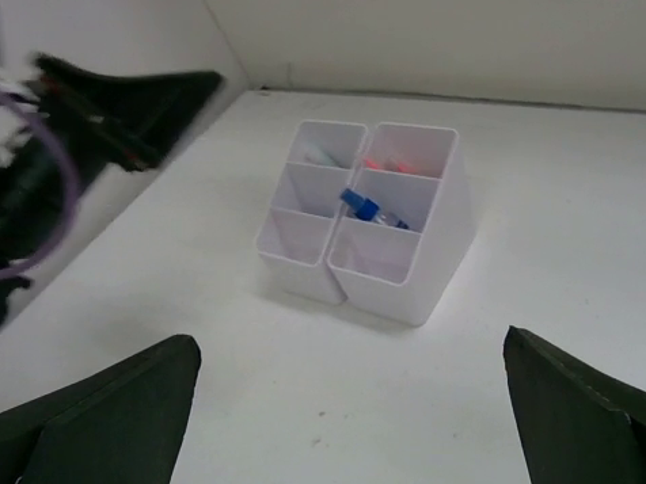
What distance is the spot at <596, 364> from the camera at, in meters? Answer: About 0.435 m.
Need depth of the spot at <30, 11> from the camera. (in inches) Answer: The spot at <30, 11> sits about 30.7 in away.
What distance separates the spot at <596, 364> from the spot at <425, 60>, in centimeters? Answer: About 51.8 cm, straight-line.
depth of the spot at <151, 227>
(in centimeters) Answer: Estimated at 83.3 cm.
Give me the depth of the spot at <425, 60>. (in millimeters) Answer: Close to 789 mm.
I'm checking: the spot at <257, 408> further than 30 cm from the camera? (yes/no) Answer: Yes.
